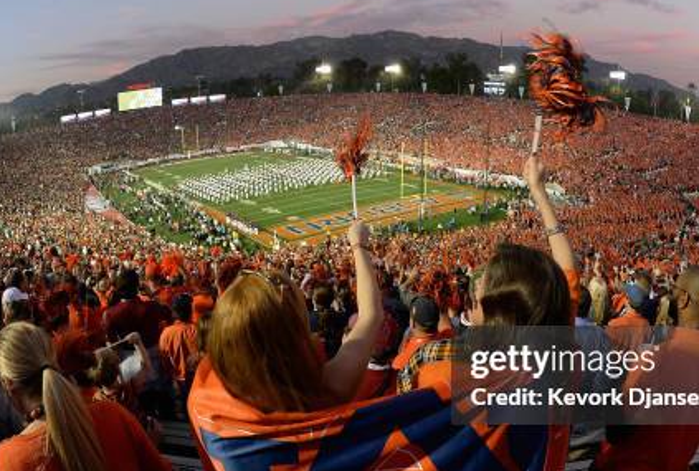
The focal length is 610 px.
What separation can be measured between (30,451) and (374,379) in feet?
6.48

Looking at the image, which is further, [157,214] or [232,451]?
[157,214]

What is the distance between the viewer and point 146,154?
242 ft

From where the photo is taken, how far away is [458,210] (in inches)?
1531

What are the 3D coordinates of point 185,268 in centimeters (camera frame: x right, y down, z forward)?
(-389, 79, 1464)

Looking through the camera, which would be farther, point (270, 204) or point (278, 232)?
point (270, 204)

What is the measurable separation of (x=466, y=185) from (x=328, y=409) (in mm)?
45551

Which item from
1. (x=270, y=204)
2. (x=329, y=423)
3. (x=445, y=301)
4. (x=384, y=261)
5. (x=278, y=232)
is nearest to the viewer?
(x=329, y=423)

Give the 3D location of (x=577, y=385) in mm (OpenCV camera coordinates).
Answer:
(847, 559, 2241)

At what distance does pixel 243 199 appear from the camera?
44069 millimetres

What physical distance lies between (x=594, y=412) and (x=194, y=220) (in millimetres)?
35701

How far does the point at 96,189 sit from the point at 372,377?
2149 inches

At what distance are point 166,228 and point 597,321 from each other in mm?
32304

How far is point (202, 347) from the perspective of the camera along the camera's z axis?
4972 mm

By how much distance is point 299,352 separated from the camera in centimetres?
193

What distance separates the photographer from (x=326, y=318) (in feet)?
18.9

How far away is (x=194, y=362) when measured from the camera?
5.25m

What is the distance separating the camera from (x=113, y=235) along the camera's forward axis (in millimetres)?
29700

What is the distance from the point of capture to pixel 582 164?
45057 mm

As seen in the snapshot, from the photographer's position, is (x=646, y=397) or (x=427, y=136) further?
(x=427, y=136)

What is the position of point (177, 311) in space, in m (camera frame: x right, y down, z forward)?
(-1.52, 0.68, 5.44)

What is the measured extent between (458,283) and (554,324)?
915 cm

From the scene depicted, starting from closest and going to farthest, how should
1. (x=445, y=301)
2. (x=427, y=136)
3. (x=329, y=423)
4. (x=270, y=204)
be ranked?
(x=329, y=423) → (x=445, y=301) → (x=270, y=204) → (x=427, y=136)
